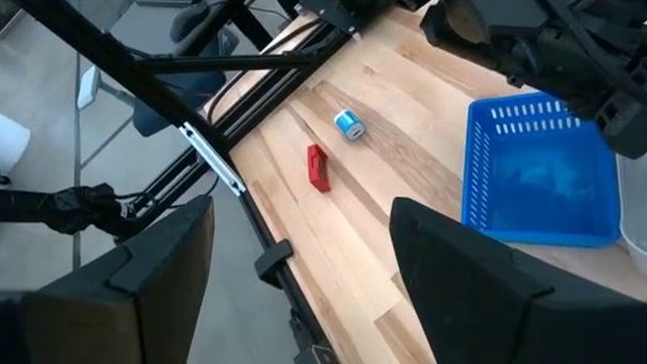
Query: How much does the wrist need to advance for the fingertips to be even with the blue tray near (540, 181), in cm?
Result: 27 cm
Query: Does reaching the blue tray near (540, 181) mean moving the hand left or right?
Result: right
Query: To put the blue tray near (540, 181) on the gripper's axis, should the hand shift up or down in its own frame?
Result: down
